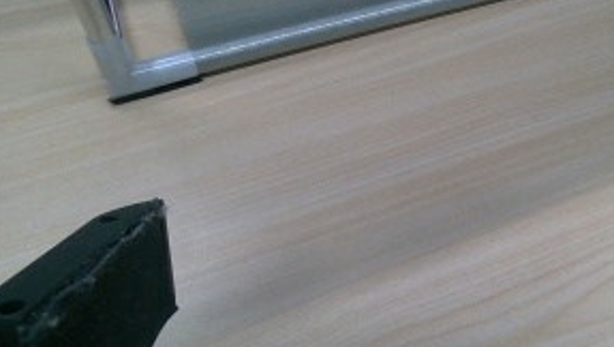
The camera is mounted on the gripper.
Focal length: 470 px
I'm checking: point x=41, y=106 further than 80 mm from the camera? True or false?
true
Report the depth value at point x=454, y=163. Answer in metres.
about 0.173 m
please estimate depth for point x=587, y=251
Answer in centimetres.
about 14.9 cm
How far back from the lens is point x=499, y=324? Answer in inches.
about 5.4 in
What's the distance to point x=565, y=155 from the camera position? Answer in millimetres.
about 174 mm
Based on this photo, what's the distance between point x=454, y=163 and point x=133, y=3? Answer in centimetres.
about 17.2 cm
